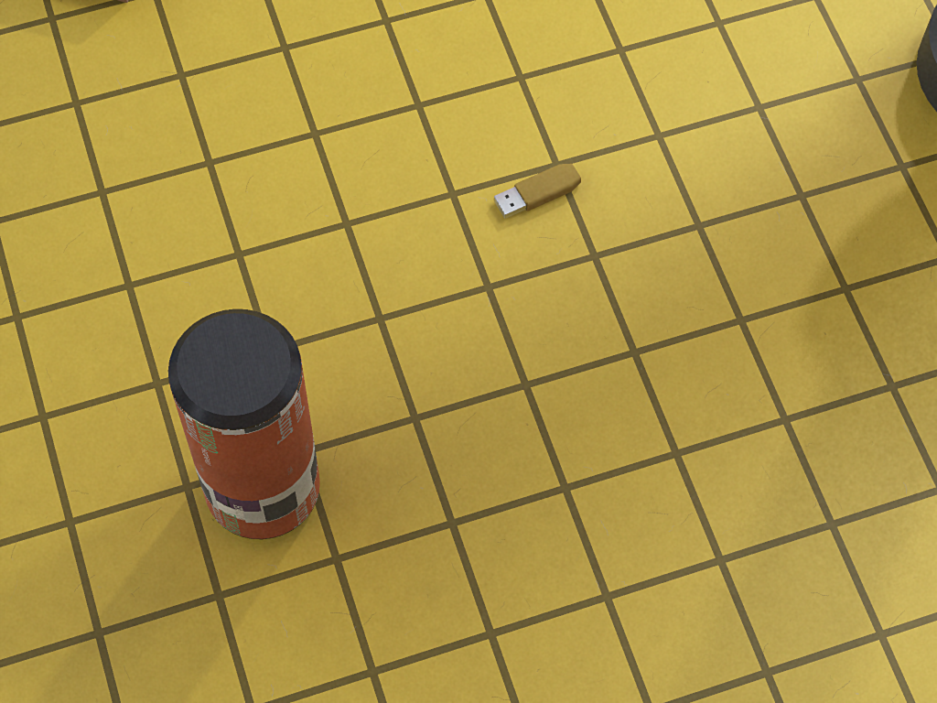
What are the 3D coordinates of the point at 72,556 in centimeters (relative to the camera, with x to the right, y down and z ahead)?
(-17.9, 9.3, 83.9)

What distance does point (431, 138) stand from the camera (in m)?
0.94

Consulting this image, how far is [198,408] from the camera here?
28.60 inches

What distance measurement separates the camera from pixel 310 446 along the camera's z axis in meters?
0.80

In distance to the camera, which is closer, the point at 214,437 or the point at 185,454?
the point at 214,437

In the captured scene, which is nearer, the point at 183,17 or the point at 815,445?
the point at 815,445

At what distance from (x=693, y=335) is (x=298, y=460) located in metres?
0.22

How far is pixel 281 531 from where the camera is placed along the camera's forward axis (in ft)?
2.74

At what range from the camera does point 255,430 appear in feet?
2.40

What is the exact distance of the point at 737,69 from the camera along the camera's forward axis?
960 millimetres

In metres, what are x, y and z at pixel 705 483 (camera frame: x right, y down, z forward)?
(0.110, 0.061, 0.859)

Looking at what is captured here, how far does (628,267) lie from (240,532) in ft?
0.76

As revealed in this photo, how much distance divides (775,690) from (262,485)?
0.24 meters

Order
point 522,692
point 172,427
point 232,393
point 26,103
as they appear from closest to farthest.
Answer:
point 232,393 → point 522,692 → point 172,427 → point 26,103

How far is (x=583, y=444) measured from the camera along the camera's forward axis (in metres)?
0.87

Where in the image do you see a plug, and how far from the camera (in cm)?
(538,189), 91.7 cm

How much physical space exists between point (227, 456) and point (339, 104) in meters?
0.26

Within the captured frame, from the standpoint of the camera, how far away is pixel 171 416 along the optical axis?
2.854ft
